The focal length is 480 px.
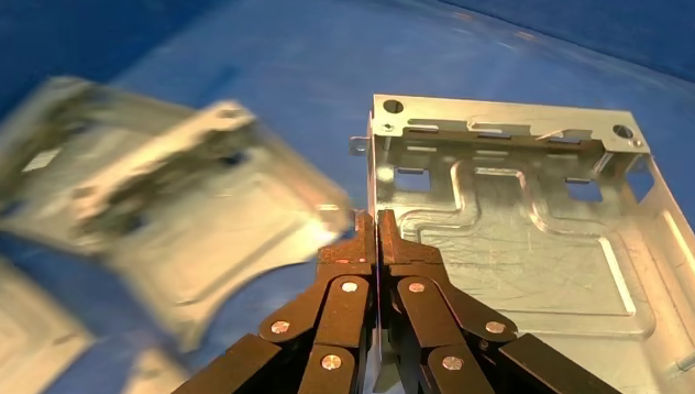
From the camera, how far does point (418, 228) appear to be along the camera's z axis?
194 millimetres

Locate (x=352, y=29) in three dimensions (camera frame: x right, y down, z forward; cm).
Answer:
(0.4, -13.8, 40.2)

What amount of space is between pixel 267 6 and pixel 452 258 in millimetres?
320

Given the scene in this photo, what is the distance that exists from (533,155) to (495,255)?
5.1cm

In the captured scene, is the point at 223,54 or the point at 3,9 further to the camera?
the point at 223,54

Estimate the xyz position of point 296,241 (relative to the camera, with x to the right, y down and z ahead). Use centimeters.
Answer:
(-2.9, 2.6, 27.6)

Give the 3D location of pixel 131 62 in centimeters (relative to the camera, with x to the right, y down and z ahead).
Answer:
(-16.8, -10.4, 37.4)

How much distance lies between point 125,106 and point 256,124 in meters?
0.093

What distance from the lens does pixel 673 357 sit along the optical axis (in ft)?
0.544

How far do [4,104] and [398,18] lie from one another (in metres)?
0.297

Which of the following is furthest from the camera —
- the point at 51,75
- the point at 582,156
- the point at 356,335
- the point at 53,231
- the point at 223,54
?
the point at 223,54

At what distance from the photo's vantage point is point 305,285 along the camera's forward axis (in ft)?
0.855

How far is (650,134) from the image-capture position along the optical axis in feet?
1.106

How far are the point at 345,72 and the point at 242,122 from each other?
106mm

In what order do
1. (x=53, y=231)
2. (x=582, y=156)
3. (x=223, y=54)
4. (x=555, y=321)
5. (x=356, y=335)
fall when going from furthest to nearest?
(x=223, y=54) > (x=53, y=231) > (x=582, y=156) > (x=555, y=321) > (x=356, y=335)

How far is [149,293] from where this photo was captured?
9.94 inches

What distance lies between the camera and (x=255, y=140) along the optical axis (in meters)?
0.314

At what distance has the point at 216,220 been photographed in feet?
0.923

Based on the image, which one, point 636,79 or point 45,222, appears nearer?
point 45,222

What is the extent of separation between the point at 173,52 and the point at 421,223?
28.4 centimetres

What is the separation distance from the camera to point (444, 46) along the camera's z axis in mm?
390

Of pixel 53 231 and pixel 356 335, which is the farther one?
pixel 53 231

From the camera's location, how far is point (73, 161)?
0.306 metres
